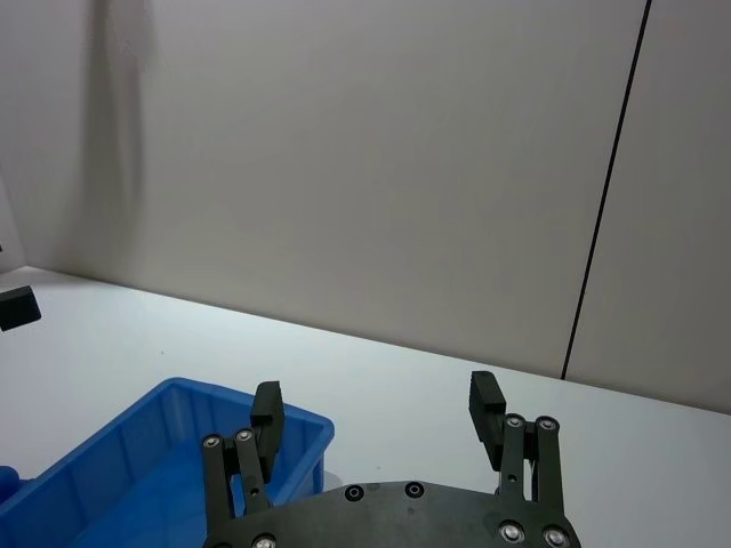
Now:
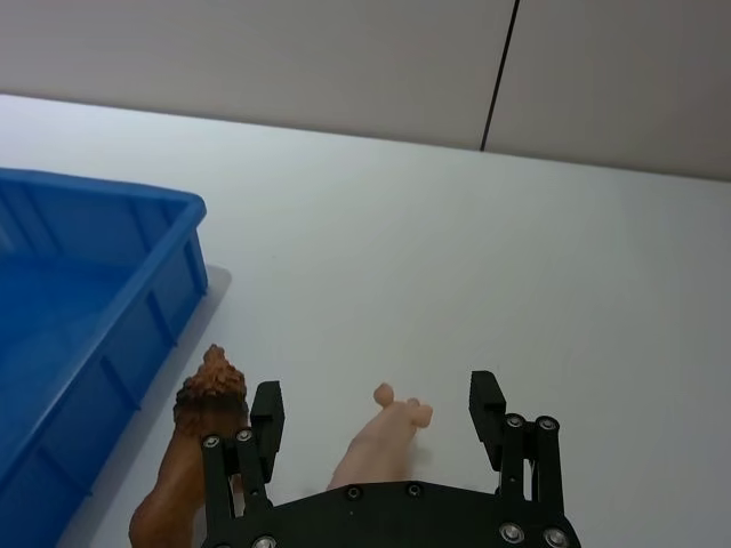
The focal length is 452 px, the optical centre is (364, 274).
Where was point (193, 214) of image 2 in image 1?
[326, 436]
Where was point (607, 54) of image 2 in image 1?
[669, 313]
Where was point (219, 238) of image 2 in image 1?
[334, 445]
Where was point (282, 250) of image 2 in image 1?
[385, 463]
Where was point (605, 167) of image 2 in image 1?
[686, 405]
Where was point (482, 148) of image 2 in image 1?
[562, 377]
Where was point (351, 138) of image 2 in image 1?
[445, 359]
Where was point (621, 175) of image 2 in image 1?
[702, 416]
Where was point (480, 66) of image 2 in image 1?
[557, 313]
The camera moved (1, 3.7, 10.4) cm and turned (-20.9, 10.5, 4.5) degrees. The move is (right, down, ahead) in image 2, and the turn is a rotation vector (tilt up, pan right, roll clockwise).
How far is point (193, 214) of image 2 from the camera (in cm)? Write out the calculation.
Same point in image 1: (326, 436)
Lens distortion: small
Corrected for the turn = (326, 436) rotated by (20.9, -10.5, -4.5) degrees = (251, 272)
Parallax in x = 251 - 193 = 58 px
Pixels from centre = 251 - 364 = -113 px
Depth = (focal length · move right - pixels from centre · move ahead) / parallax = (452 · 1 - (-113) · 10.4) / 58 = (452 - (-1175.2)) / 58 = 1627.2 / 58 = 28.1 cm
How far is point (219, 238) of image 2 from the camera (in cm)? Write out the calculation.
Same point in image 1: (334, 445)
Lens distortion: small
Corrected for the turn = (334, 445) rotated by (20.9, -10.5, -4.5) degrees = (260, 279)
Parallax in x = 260 - 219 = 41 px
Pixels from centre = 260 - 364 = -104 px
Depth = (focal length · move right - pixels from centre · move ahead) / parallax = (452 · 1 - (-104) · 10.4) / 41 = (452 - (-1081.6)) / 41 = 1533.6 / 41 = 37.4 cm
